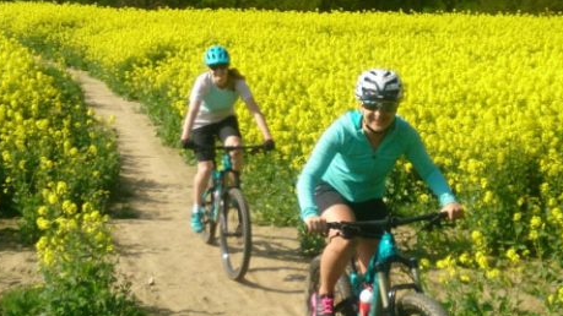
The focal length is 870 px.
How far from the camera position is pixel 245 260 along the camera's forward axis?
6967 millimetres

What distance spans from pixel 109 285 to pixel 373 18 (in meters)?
21.3

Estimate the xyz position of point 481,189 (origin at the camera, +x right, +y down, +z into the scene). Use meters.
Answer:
(1.81, 0.28, 7.83)

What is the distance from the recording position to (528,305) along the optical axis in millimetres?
6187

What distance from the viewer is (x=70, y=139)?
412 inches

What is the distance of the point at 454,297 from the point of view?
5.91 m

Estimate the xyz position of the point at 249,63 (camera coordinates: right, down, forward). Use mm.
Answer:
(-552, -1656, 15398)

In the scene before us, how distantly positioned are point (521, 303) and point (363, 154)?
2.41 m

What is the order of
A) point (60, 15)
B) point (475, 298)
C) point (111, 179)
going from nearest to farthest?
1. point (475, 298)
2. point (111, 179)
3. point (60, 15)

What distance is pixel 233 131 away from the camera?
7.64 m

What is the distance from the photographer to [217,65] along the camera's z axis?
7264mm

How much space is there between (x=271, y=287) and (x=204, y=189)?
1537 mm

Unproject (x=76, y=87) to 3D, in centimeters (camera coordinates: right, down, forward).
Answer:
(-359, -123, 1560)

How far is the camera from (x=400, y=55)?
54.9 feet

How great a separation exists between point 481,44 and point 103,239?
1410 cm

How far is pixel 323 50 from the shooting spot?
17245 millimetres

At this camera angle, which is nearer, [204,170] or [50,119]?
[204,170]

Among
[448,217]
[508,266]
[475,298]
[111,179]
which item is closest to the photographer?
[448,217]

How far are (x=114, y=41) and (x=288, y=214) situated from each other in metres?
13.8

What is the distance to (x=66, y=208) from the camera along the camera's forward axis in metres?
6.25

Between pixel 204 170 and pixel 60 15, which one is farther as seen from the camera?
pixel 60 15

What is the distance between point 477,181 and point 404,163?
913mm

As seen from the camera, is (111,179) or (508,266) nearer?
(508,266)
